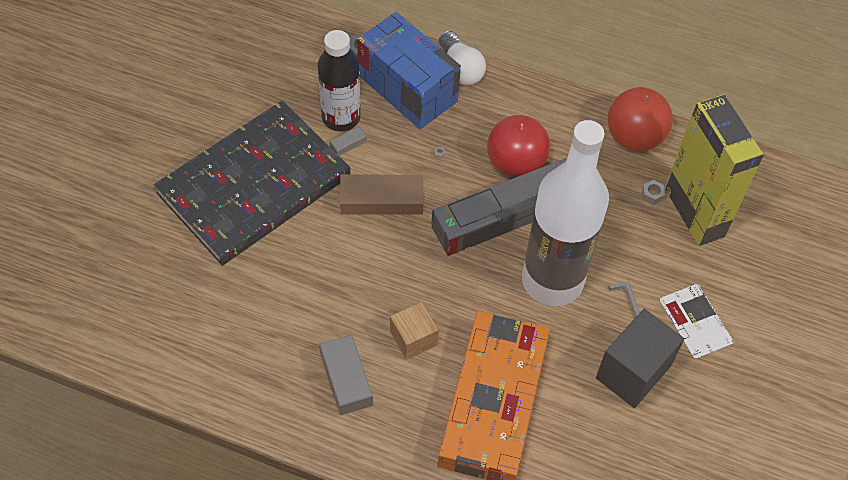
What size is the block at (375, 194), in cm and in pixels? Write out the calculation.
True size ~ 10.1 cm
Endpoints: (340, 194), (422, 194)
Apparent size = 422 - 340 = 82 px
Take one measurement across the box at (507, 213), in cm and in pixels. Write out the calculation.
True size ~ 5.8 cm
Endpoints: (497, 185), (514, 229)
Apparent size = sqrt((514 - 497)**2 + (229 - 185)**2) = 47 px
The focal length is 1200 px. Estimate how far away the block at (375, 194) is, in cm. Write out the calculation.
Distance from the camera = focal length * true size / apparent size = 1200 * 10.1 / 82 = 147.8 cm
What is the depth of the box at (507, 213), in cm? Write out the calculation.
Distance from the camera = focal length * true size / apparent size = 1200 * 5.8 / 47 = 148.1 cm
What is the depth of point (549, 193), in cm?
127.4
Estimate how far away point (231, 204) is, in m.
1.472
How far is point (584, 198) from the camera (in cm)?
125.6
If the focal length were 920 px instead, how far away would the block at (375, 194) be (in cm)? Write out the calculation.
Distance from the camera = focal length * true size / apparent size = 920 * 10.1 / 82 = 113.3 cm
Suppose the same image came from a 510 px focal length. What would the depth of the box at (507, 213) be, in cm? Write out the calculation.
Distance from the camera = focal length * true size / apparent size = 510 * 5.8 / 47 = 62.9 cm
